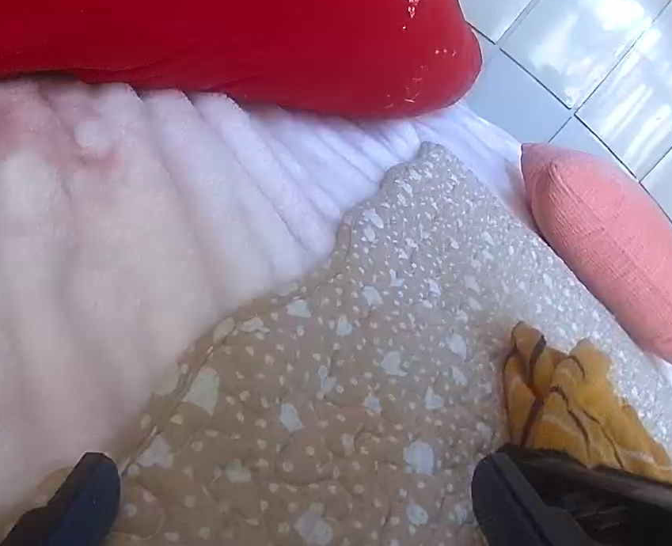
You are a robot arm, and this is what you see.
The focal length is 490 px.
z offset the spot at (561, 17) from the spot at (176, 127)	144 centimetres.
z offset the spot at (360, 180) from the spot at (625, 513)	24 centimetres.
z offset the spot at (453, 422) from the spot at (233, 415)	7 centimetres.
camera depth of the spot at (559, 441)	22 centimetres.
